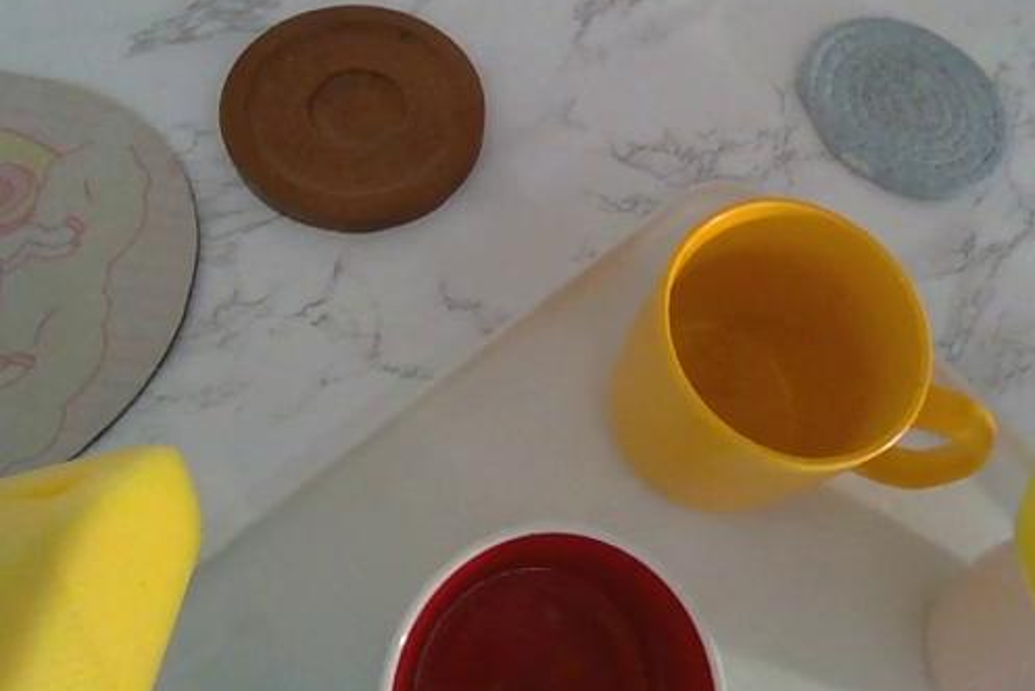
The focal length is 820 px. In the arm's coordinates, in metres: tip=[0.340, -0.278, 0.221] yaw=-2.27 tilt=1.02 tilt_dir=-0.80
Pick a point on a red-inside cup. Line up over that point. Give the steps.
Red-inside cup: at (554, 650)
Going straight down, the gripper lands at: (504, 613)
Gap right in the image ≈ 0.017 m
Gap up in the image ≈ -0.011 m
Image right, in the arm's axes = (cos(yaw), sin(yaw)) = (cos(-2.27), sin(-2.27)) = (-0.644, -0.765)
Image up, in the arm's axes = (-sin(yaw), cos(yaw)) = (0.765, -0.644)
Move = gap right * image right + gap up * image up = 0.017 * (-0.644, -0.765) + (-0.011) * (0.765, -0.644) = (-0.019, -0.006) m
Target = tip + move = (0.340, -0.278) + (-0.019, -0.006) = (0.321, -0.284) m
Distance to move = sqrt((-0.019)^2 + (-0.006)^2) = 0.01992 m
Lined up before moving (within 0.02 m)? 0.01992 < 0.02, so yes
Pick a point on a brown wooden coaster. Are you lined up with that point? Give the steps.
Brown wooden coaster: at (353, 113)
Going straight down, the gripper lands at: (504, 613)
Gap right in the image ≈ -0.077 m
Gap up in the image ≈ 0.191 m
Image right, in the arm's axes = (cos(yaw), sin(yaw)) = (cos(-2.27), sin(-2.27)) = (-0.644, -0.765)
Image up, in the arm's axes = (-sin(yaw), cos(yaw)) = (0.765, -0.644)
Move = gap right * image right + gap up * image up = -0.077 * (-0.644, -0.765) + 0.191 * (0.765, -0.644) = (0.196, -0.064) m
Target = tip + move = (0.340, -0.278) + (0.196, -0.064) = (0.536, -0.342) m
Distance to move = sqrt(0.196^2 + (-0.064)^2) = 0.206 m
Lined up (within 0.02 m)? 0.206 >= 0.02, so no
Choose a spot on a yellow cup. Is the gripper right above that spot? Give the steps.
Yellow cup: at (787, 347)
Going straight down, the gripper lands at: (504, 613)
Gap right in the image ≈ 0.100 m
Gap up in the image ≈ 0.094 m
Image right, in the arm's axes = (cos(yaw), sin(yaw)) = (cos(-2.27), sin(-2.27)) = (-0.644, -0.765)
Image up, in the arm's axes = (-sin(yaw), cos(yaw)) = (0.765, -0.644)
Move = gap right * image right + gap up * image up = 0.100 * (-0.644, -0.765) + 0.094 * (0.765, -0.644) = (0.008, -0.137) m
Target = tip + move = (0.340, -0.278) + (0.008, -0.137) = (0.348, -0.415) m
Distance to move = sqrt(0.008^2 + (-0.137)^2) = 0.137 m
Lined up (within 0.02 m)? 0.137 >= 0.02, so no
